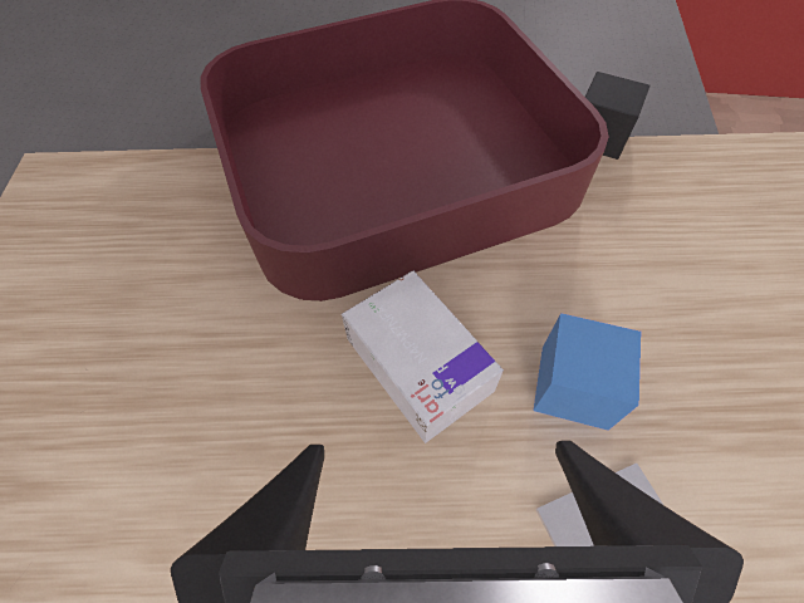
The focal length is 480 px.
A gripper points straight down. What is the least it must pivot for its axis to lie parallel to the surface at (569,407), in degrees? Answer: 0 deg
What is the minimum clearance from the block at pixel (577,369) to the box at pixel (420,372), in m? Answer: 0.020 meters
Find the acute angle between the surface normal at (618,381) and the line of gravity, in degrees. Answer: 0 deg
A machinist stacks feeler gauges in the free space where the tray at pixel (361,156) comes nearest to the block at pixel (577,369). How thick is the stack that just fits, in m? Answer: 0.069 meters
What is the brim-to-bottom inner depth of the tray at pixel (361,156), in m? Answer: 0.040 meters
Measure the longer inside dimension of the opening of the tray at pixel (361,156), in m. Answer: 0.204 meters
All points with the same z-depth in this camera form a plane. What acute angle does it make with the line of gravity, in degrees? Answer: 59 deg
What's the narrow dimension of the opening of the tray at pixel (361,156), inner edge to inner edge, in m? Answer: 0.180 meters
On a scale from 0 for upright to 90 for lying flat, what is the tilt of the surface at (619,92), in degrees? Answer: 90 deg
